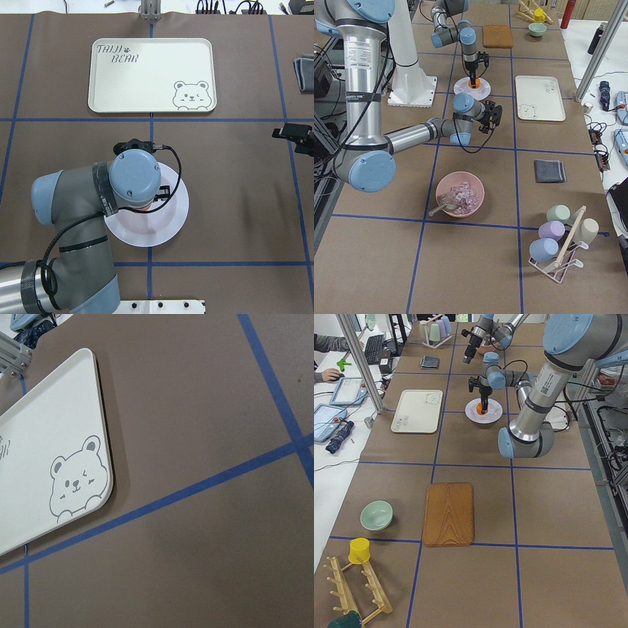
Question: Between the tray near [20, 485] and the spot at pixel [159, 511], what's the distance?
(1) 29 cm
(2) 121 cm
(3) 59 cm
Answer: 1

Question: Q: distance between the spot at pixel [23, 595] and the spot at pixel [220, 412]?
(1) 21 cm
(2) 62 cm
(3) 36 cm
Answer: 3

Question: Would the spot at pixel [220, 412] be farther from the viewpoint than the tray near [20, 485]?
(1) Yes
(2) No
Answer: 2

Question: ok so the spot at pixel [159, 511] and the spot at pixel [191, 596], which one is further away from the camera in this shot
(1) the spot at pixel [191, 596]
(2) the spot at pixel [159, 511]
Answer: 2

Question: The spot at pixel [161, 602] closer than 20 cm to the lens?
(1) No
(2) Yes
Answer: 1

Question: Tell me how far into the scene the spot at pixel [248, 353] sits, measured from the camera.
(1) 22 cm
(2) 11 cm
(3) 31 cm
(4) 15 cm
Answer: 3

Question: What is the distance between the camera and the spot at pixel [52, 456]?
(1) 46 cm
(2) 88 cm
(3) 170 cm
(4) 326 cm
Answer: 1

Question: i need the depth for the spot at pixel [23, 595]
(1) 82 cm
(2) 42 cm
Answer: 2

